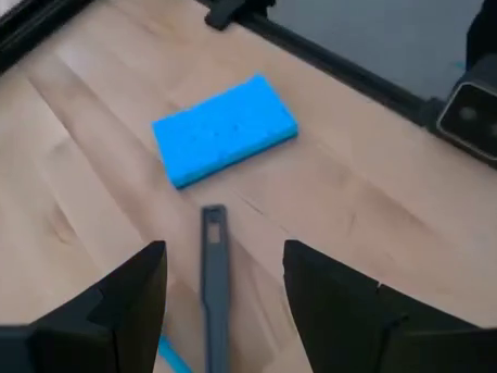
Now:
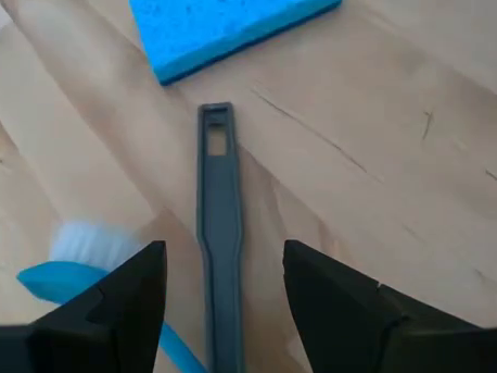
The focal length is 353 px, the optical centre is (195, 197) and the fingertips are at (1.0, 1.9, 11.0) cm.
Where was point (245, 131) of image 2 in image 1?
[234, 225]
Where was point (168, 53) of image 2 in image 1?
[181, 167]
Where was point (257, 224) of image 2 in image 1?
[241, 293]
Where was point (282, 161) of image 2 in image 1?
[258, 248]
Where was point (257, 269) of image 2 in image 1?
[242, 324]
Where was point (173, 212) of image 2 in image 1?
[183, 281]
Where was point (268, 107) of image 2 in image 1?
[249, 208]
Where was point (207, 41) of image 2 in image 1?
[209, 159]
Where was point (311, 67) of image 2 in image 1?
[279, 180]
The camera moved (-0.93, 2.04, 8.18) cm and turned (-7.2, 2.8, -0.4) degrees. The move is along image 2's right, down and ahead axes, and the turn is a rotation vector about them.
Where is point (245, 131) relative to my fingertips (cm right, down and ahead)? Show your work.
Same point in image 1: (234, 225)
Lens distortion: small
Corrected for the turn = (234, 225) rotated by (7.2, -2.8, 0.4) degrees = (216, 181)
Parallax in y = 181 − 131 = 50 px
Pixels from centre = 181 − 197 = -16 px
Depth = (focal length × move down − pixels from centre × move ahead) ÷ parallax = (353 × 2.04 − (-16) × 8.18) ÷ 50 = (720.12 − (-130.88)) ÷ 50 = 851 ÷ 50 = 17.0 cm
Right of the camera = (x − centre x) × depth ÷ focal length = (245 − 195) × 17.0 ÷ 353 = 2.4 cm
Down from the camera = (y − centre y) × depth ÷ focal length = (131 − 197) × 17.0 ÷ 353 = -3.2 cm
From the fingertips = (right, down, depth) − fingertips = (2.4, -3.2, 17.0) − (1.0, 1.9, 11.0) = (1.4, -5.1, 6.0) cm
Between the fingers? no
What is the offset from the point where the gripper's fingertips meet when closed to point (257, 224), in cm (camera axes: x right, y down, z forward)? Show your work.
Same point in image 1: (241, 293)
Lens distortion: small
Corrected for the turn = (241, 293) rotated by (7.2, -2.8, 0.4) degrees = (222, 247)
Parallax in x = 222 − 257 = -35 px
Pixels from centre = 222 − 195 = 27 px
Depth = (focal length × move right − pixels from centre × move ahead) ÷ parallax = (353 × (-0.93) − 27 × 8.18) ÷ (-35) = (-328.29 − 220.86) ÷ (-35) = -549.15 ÷ (-35) = 15.7 cm
Right of the camera = (x − centre x) × depth ÷ focal length = (257 − 195) × 15.7 ÷ 353 = 2.8 cm
Down from the camera = (y − centre y) × depth ÷ focal length = (224 − 197) × 15.7 ÷ 353 = 1.2 cm
From the fingertips = (right, down, depth) − fingertips = (2.8, 1.2, 15.7) − (1.0, 1.9, 11.0) = (1.8, -0.7, 4.7) cm
Between the fingers? no
